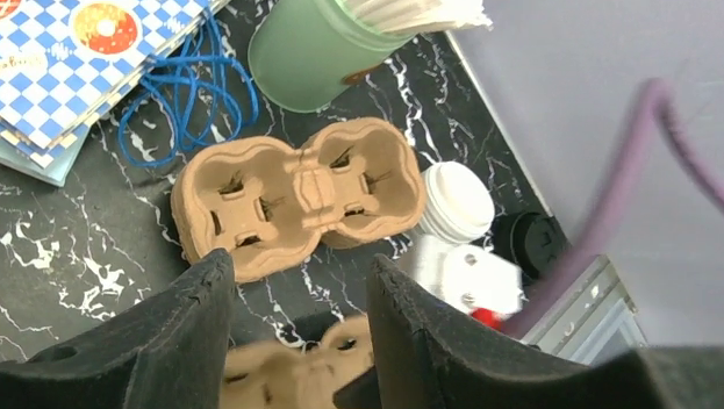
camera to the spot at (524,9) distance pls 24.8 in
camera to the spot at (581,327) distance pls 26.5 in
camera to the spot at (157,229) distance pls 16.2 in
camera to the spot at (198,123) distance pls 17.8 in
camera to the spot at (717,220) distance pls 23.7 in
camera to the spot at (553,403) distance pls 1.8 in
